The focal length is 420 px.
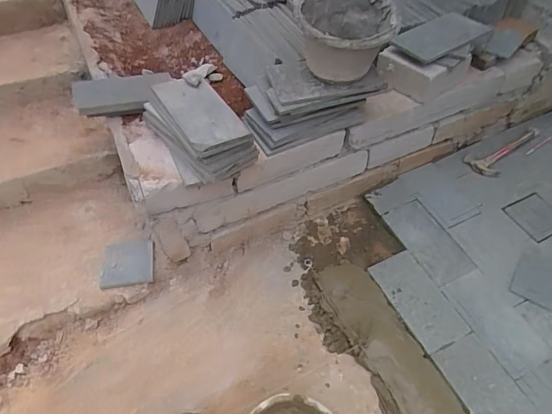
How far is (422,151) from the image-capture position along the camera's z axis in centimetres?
148.4

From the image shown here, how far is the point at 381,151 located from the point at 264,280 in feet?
1.85

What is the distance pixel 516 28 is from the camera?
57.85 inches

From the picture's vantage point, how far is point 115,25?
5.516ft

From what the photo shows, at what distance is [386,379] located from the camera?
3.775ft

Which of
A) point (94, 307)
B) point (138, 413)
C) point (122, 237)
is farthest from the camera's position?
point (122, 237)

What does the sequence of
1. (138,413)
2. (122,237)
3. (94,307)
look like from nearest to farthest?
1. (138,413)
2. (94,307)
3. (122,237)

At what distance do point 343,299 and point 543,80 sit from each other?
1.05 m

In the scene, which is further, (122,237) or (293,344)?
(122,237)

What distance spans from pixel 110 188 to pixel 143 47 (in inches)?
21.20

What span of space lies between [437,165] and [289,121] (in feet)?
2.23

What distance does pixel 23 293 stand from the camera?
1298mm

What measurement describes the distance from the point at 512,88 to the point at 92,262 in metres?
1.52

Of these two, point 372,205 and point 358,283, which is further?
point 372,205

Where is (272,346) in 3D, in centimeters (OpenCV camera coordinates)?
(-1.2, 41.9, 125.8)

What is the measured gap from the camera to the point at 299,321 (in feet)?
4.23

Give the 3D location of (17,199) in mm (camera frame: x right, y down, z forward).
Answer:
(-929, -26, 1468)

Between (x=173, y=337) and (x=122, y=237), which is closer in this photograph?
(x=173, y=337)

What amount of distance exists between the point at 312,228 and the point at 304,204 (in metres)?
0.10

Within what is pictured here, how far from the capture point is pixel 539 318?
1.21 metres

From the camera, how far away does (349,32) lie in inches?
45.39

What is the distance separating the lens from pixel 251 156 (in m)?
1.09

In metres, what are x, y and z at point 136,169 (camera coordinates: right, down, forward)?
(-0.367, -0.098, 1.082)
